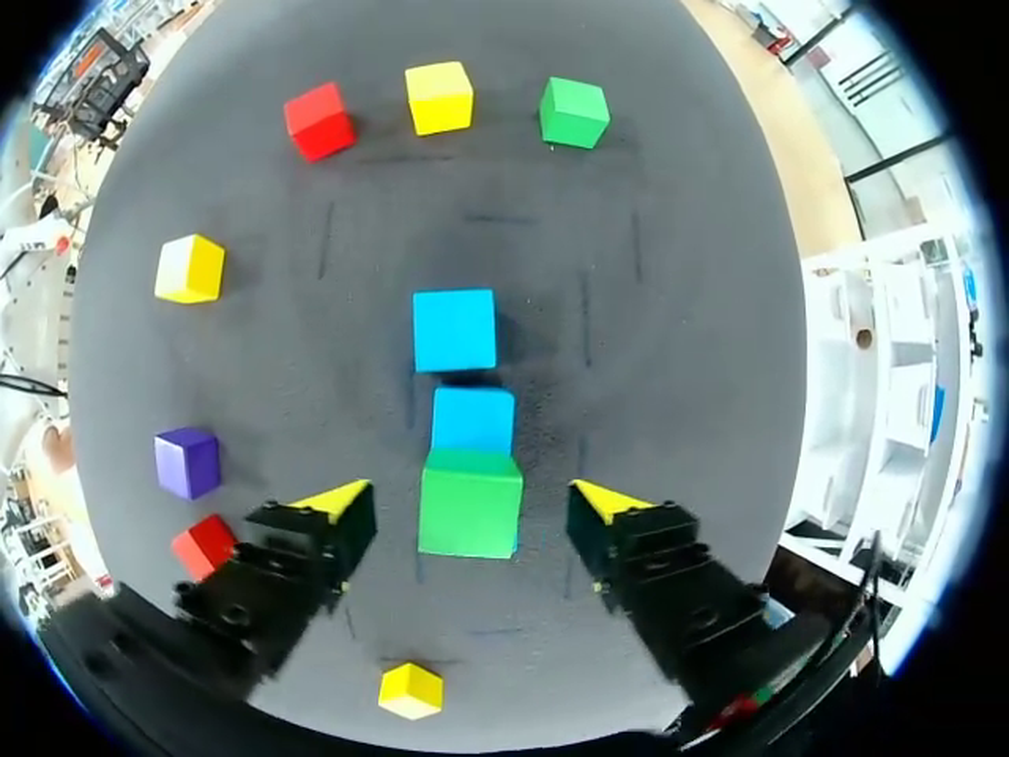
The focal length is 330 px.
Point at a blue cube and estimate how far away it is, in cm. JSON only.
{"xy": [453, 322], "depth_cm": 12.1}
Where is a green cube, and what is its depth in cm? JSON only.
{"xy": [470, 489], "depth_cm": 9.2}
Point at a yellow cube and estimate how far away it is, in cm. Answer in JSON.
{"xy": [439, 90], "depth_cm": 12.0}
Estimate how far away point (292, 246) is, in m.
0.144
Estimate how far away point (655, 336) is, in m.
0.156
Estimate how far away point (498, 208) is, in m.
0.151
